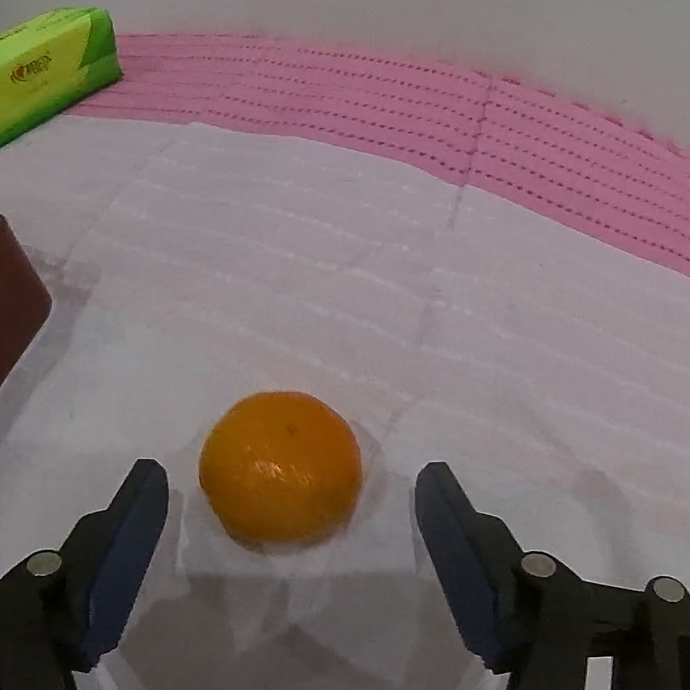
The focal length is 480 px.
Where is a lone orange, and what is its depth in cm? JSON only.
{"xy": [281, 467], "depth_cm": 10.7}
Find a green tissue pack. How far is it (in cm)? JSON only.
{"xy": [27, 77], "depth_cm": 25.1}
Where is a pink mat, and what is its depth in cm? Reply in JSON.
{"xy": [600, 143], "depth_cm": 23.2}
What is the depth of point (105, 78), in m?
0.297
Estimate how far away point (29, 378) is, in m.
0.160
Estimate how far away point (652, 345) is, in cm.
15.3
